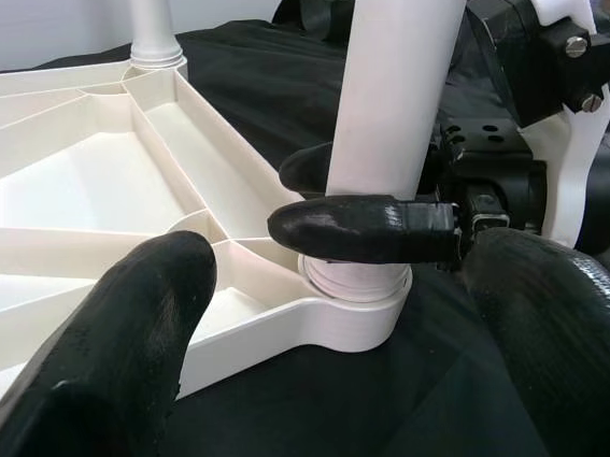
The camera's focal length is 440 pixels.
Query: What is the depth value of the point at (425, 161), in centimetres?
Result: Close to 19.5 cm.
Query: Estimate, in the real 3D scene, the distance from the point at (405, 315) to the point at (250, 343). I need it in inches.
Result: 3.4 in or so.
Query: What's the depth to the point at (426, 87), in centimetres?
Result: Roughly 15.5 cm.
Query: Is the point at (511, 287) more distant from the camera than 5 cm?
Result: Yes
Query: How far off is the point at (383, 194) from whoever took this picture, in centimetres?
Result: Roughly 17.3 cm.
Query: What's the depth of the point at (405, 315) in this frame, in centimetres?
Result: 23.4 cm or so.
